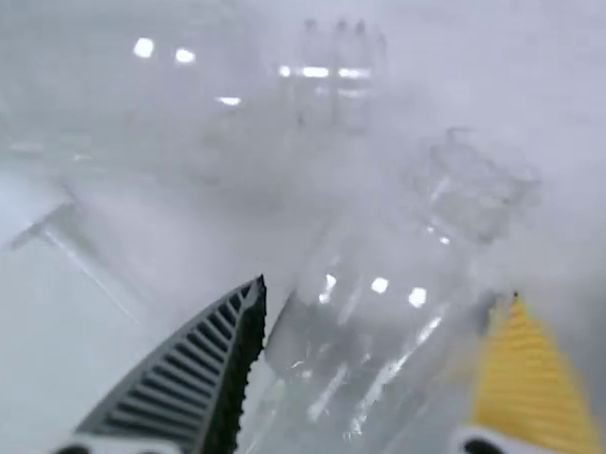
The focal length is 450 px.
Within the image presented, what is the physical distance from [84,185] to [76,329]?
0.069 metres

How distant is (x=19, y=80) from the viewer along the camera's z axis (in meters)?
0.125

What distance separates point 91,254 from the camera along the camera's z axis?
152mm

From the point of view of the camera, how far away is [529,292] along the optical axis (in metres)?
0.112

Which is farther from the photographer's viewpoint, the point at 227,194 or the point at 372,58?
the point at 227,194

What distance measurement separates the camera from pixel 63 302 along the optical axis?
0.560 feet

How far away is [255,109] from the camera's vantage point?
109mm

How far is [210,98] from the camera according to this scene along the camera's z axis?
11.1 cm

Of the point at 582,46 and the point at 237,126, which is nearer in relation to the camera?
the point at 582,46

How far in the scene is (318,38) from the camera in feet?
0.317

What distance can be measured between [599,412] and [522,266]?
0.050 meters

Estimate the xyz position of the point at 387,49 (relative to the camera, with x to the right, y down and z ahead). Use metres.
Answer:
(0.017, -0.036, 0.093)

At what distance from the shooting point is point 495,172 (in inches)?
3.94

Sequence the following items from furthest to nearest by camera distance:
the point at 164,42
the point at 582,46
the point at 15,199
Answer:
the point at 15,199 > the point at 164,42 > the point at 582,46

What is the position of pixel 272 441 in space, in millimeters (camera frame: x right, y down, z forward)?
(-12, 83, 176)

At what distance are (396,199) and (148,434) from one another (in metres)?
0.073

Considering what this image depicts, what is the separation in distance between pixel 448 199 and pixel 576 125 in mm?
29

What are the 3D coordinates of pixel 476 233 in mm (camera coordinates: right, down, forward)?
(42, 2, 109)

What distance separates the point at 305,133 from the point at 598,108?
60 millimetres

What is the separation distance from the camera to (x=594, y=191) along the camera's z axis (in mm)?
95

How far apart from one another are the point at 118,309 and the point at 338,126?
10.9cm

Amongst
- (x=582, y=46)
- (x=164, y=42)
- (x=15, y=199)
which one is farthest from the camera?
(x=15, y=199)
